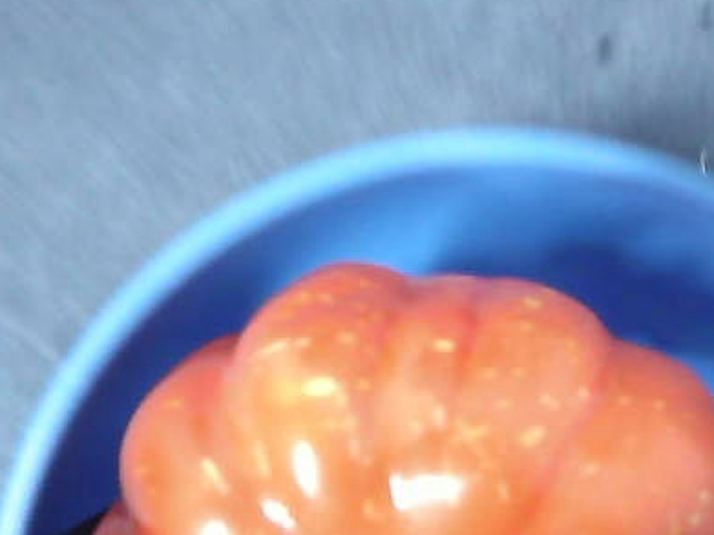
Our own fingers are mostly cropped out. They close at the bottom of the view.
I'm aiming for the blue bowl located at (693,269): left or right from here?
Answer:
Right
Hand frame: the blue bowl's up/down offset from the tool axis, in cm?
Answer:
Up by 3.1cm
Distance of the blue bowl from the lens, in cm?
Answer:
13.7cm
